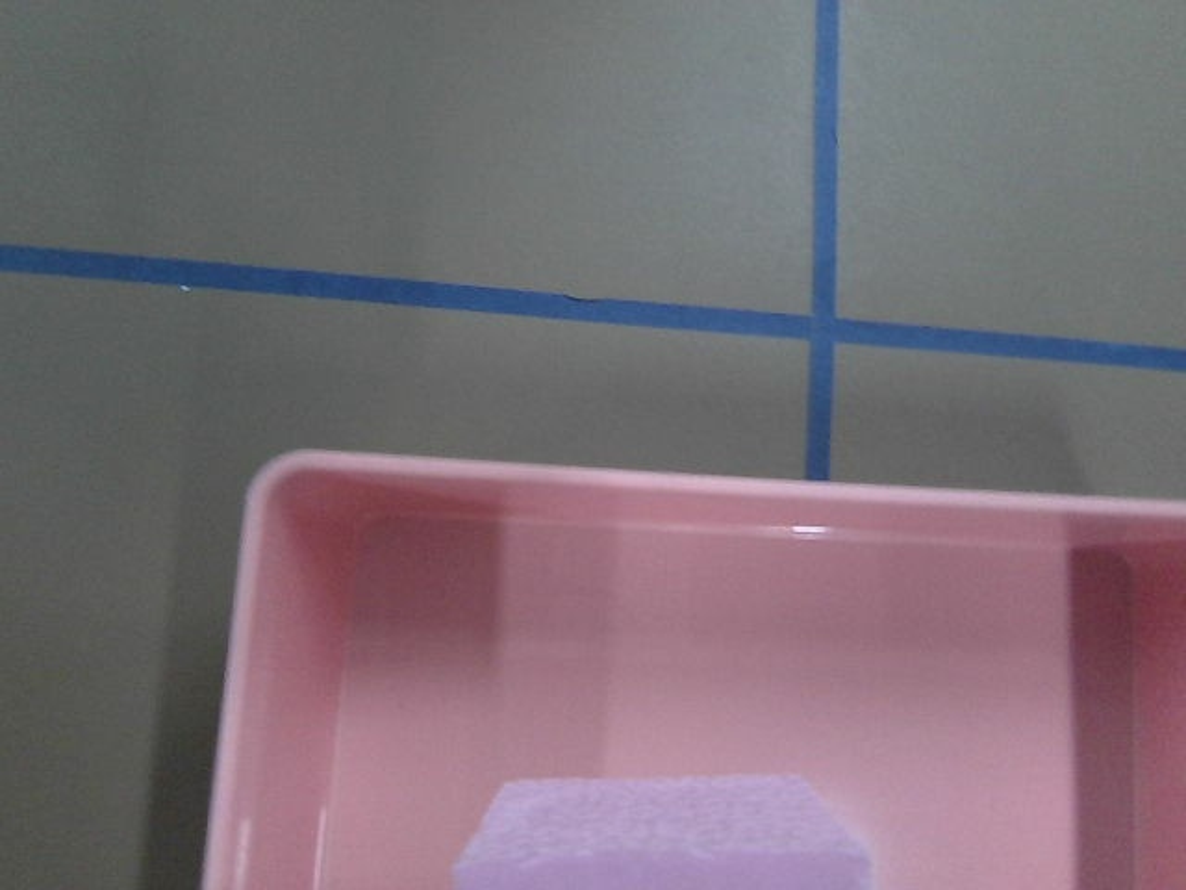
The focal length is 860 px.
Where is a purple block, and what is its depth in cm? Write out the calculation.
Position in the image: (723, 833)
Edges: (479, 832), (847, 832)
Apparent size = 847 − 479 = 368 px
Real size ≈ 8.6 cm
Distance = focal length × real size ÷ apparent size = 860 × 8.6 ÷ 368 = 20.1 cm
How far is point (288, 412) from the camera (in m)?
0.321
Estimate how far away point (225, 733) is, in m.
0.208
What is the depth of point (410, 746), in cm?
30.7
